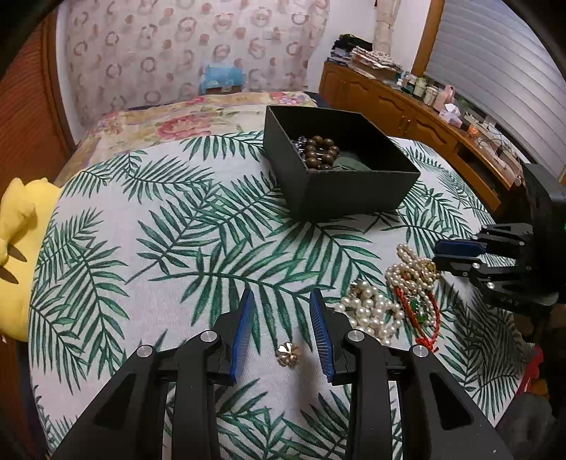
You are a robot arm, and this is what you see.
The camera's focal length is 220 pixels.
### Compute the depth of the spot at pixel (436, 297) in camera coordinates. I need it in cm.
16.5 cm

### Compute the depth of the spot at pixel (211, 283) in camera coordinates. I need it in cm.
14.8 cm

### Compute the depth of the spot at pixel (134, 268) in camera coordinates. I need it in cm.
14.2 cm

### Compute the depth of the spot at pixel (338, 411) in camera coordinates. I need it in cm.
10.7 cm

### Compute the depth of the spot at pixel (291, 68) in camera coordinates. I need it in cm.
154.5 cm

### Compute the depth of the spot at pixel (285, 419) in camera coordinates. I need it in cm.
10.2 cm

